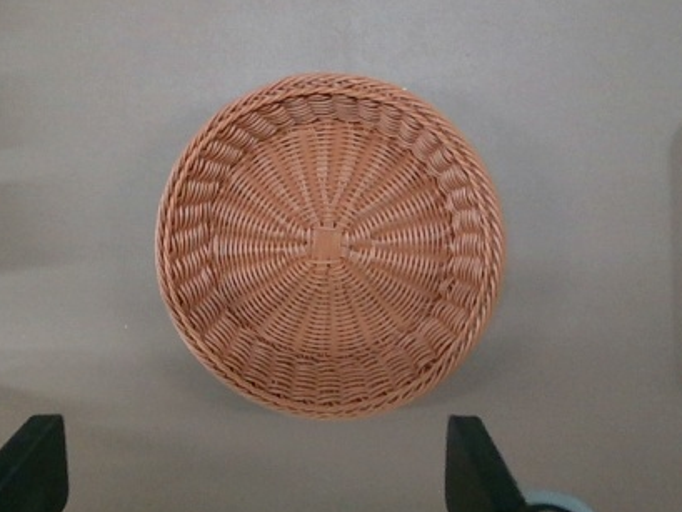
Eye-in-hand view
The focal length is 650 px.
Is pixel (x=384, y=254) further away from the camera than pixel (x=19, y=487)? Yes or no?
yes
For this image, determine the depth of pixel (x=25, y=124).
0.585 m
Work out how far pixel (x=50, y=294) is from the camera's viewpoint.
0.611 m
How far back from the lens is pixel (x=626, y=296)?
0.594 m
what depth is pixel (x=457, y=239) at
0.564 m
